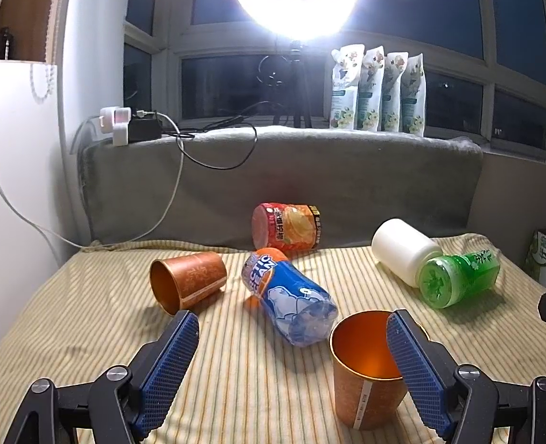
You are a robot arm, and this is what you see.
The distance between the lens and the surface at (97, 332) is 297 mm.
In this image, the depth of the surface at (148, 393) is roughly 66 mm.
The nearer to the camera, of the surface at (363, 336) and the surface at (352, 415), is the surface at (352, 415).
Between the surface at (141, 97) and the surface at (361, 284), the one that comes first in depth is the surface at (361, 284).
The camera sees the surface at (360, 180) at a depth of 527 mm.
